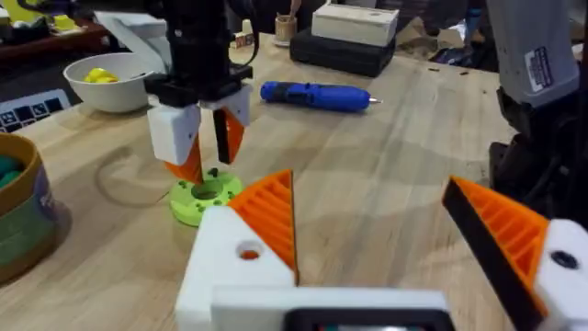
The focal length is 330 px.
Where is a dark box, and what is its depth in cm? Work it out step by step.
Position in the image: (344, 51)
Edge pixels: (289, 46), (390, 59)
Apparent span = sqrt((390 - 289)**2 + (59 - 46)**2) = 102 px
Real span ~ 24.8 cm
Depth = focal length * real span / apparent span = 330 * 24.8 / 102 = 80.2 cm
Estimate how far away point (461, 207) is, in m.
0.177
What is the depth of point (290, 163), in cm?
49.5
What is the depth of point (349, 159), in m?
0.508
